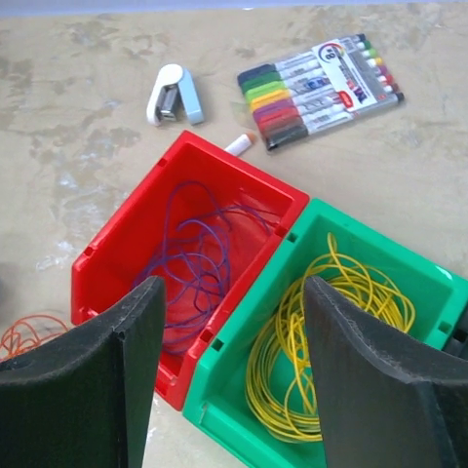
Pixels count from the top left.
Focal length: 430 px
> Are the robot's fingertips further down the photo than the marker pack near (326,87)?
Yep.
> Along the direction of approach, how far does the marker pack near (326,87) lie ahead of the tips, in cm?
About 29.9 cm.
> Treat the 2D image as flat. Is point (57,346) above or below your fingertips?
In the 2D image, point (57,346) is below the fingertips.
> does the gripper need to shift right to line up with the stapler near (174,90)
nope
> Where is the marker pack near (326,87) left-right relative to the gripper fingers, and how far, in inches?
Maybe 3.5 in right.
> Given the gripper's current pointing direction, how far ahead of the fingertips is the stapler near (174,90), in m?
Close to 0.311 m.
